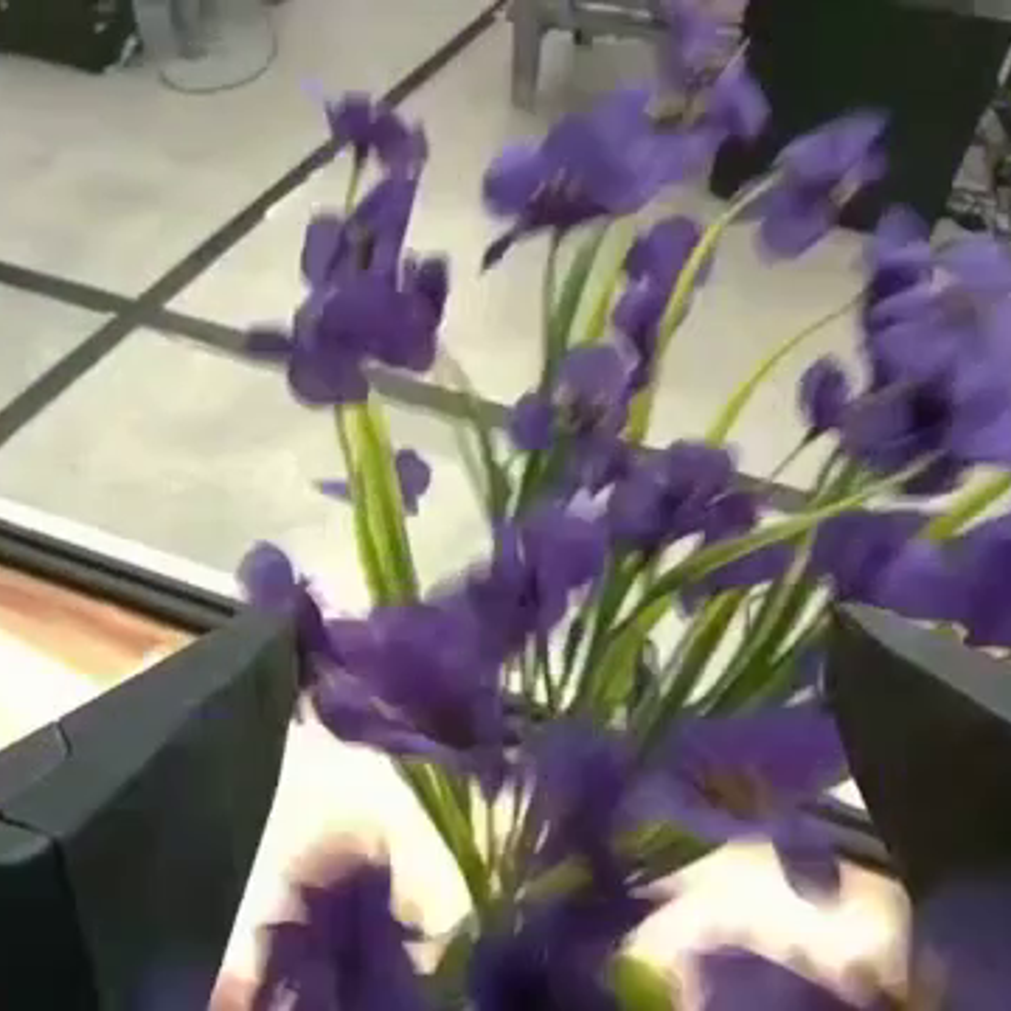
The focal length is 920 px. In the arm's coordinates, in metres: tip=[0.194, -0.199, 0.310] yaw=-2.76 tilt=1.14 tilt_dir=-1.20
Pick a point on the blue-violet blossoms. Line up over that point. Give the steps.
Blue-violet blossoms: pixel (728, 534)
Where the gripper would land: below the picture
Offset right in the picture ≈ 0.037 m
Offset up in the picture ≈ 0.064 m
Picture right, in the arm's axes = (cos(yaw), sin(yaw)) = (cos(-2.76), sin(-2.76)) = (-0.928, -0.372)
Picture up, in the arm's axes = (-sin(yaw), cos(yaw)) = (0.372, -0.928)
Move = offset right × picture right + offset up × picture up = 0.037 × (-0.928, -0.372) + 0.064 × (0.372, -0.928) = (-0.011, -0.073) m
New position = tip + move = (0.194, -0.199) + (-0.011, -0.073) = (0.183, -0.272) m
Length of the move = √((-0.011)² + (-0.073)²) = 0.074 m
Lined up already (within 0.02 m)? 0.074 ≥ 0.02, so no
